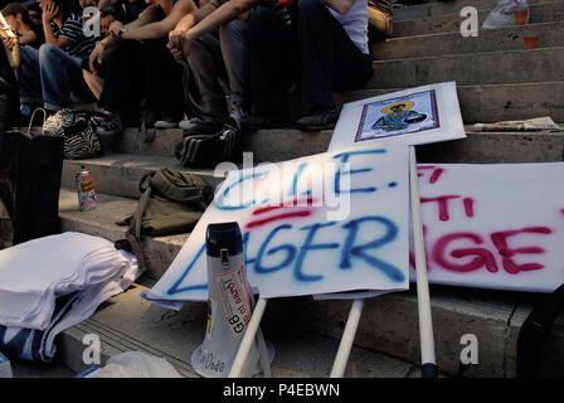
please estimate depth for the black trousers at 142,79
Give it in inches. 125.5 in
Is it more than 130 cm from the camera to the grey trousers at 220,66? yes
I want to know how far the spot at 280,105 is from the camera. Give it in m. 2.528 m
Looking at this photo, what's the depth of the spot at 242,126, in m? 2.533 m
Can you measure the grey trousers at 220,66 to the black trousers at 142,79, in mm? 588 mm
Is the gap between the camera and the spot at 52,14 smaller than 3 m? no
